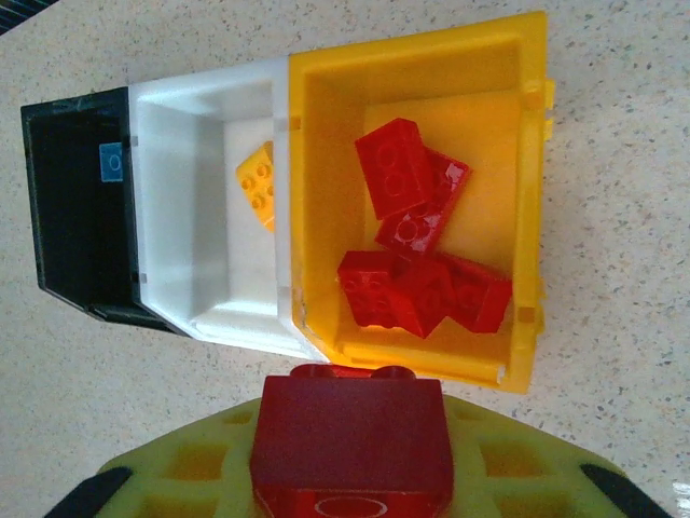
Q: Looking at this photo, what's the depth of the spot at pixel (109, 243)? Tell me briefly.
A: 36.6 cm, roughly.
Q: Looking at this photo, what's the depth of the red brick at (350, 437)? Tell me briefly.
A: 6.8 cm, roughly.
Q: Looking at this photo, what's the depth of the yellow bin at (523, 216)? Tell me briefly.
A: 17.7 cm, roughly.
